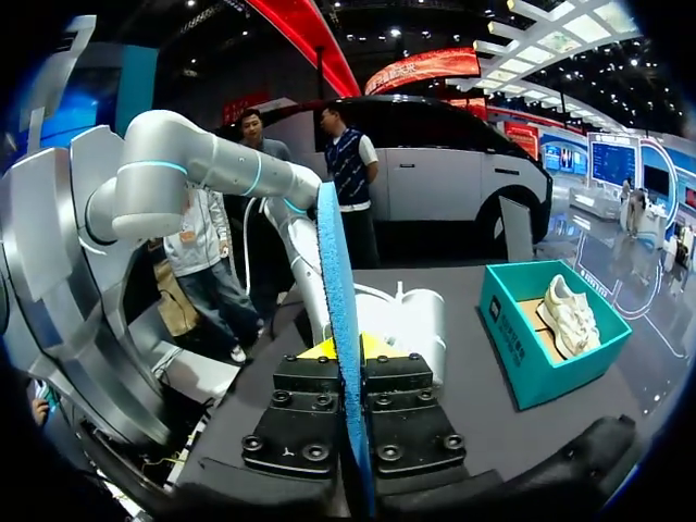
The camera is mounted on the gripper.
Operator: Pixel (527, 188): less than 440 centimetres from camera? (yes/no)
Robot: yes
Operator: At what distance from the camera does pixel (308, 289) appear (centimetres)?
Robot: 46.1 centimetres
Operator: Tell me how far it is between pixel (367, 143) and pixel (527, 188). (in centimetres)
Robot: 202.7 centimetres
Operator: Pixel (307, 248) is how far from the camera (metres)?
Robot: 0.505 metres
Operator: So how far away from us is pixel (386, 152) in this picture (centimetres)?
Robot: 226.1 centimetres
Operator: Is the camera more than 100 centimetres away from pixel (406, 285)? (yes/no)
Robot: no
